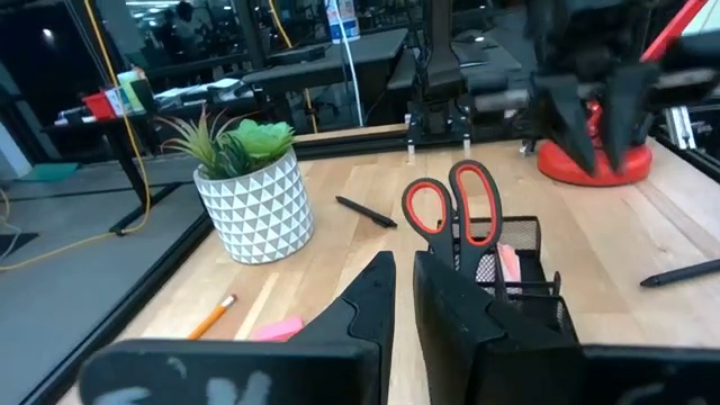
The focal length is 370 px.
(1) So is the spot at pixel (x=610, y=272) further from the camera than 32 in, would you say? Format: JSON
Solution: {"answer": false}
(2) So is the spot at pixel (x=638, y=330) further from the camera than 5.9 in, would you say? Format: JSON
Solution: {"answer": true}
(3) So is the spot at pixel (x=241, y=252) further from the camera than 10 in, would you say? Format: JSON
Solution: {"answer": true}
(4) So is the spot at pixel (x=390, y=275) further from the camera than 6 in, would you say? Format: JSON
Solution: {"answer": false}
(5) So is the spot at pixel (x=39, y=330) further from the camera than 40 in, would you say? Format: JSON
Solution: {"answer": true}
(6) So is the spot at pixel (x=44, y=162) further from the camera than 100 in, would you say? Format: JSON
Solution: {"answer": true}
